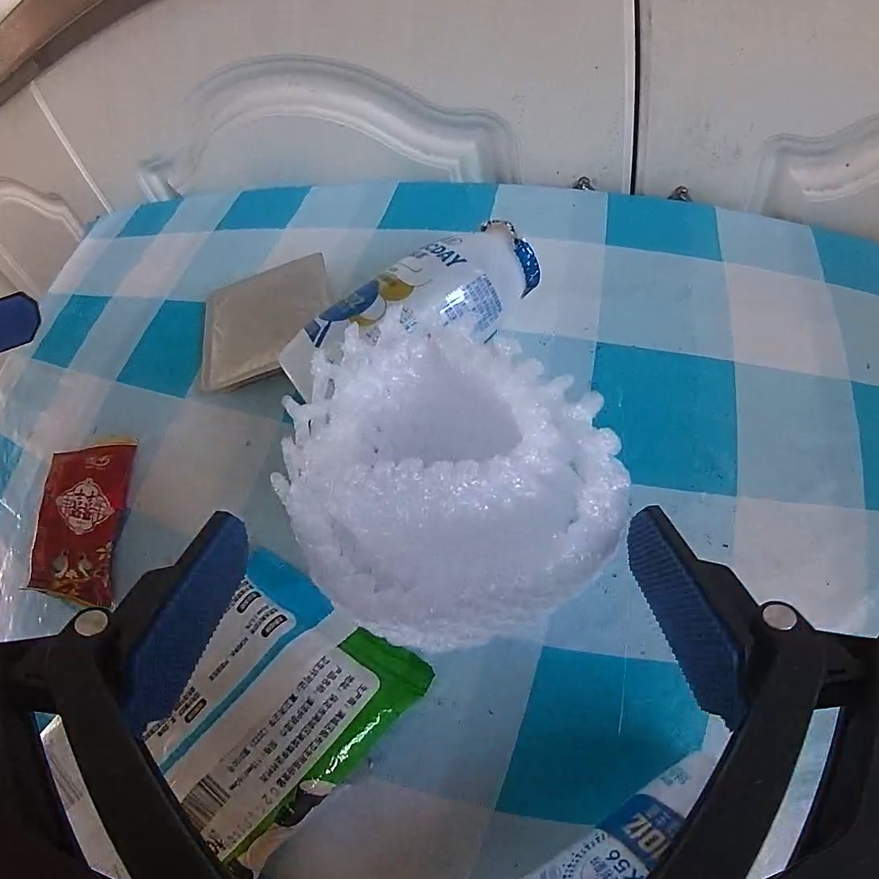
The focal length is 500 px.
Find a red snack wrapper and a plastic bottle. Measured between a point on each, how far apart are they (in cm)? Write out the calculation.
Red snack wrapper: at (86, 487), depth ≈ 17.0 cm
Plastic bottle: at (468, 279), depth ≈ 16.0 cm
Gap across the image ≈ 17.9 cm
Depth gap = 17.0 − 16.0 = 1.0 cm
Straight-line distance = √(gap across the image² + depth gap²) = √(17.9² + 1.0²) = 17.9 cm
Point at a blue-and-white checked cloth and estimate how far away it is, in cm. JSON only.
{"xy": [791, 385], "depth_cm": 15.8}
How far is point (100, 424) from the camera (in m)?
0.20
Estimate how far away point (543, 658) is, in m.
0.13
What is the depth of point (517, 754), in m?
0.11
